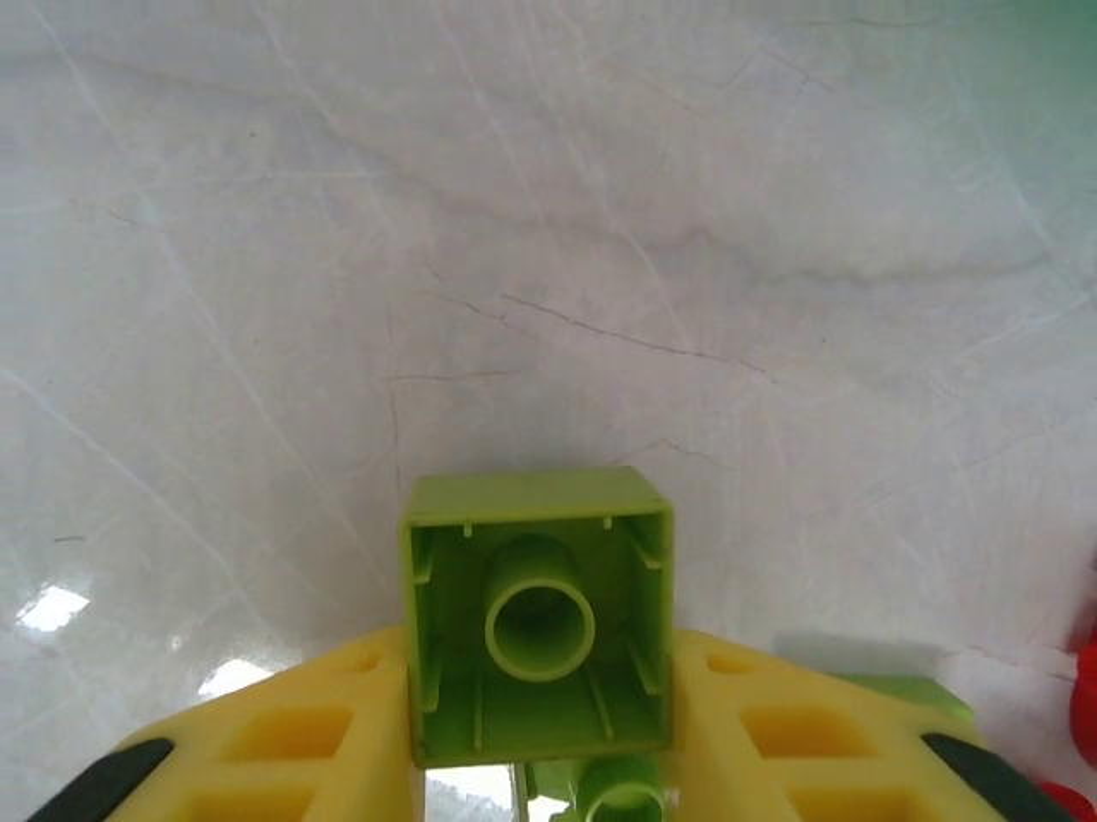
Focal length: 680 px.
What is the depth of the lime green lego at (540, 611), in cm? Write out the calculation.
Physical size ≈ 3.6 cm
Edge pixels: (534, 473), (547, 757)
Size in the image = √((547 − 534)² + (757 − 473)²) = 284 px
Distance from the camera = focal length × physical size ÷ size in the image = 680 × 3.6 ÷ 284 = 8.6 cm
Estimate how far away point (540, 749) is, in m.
0.08
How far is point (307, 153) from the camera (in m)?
0.09
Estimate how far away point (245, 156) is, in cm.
9.1
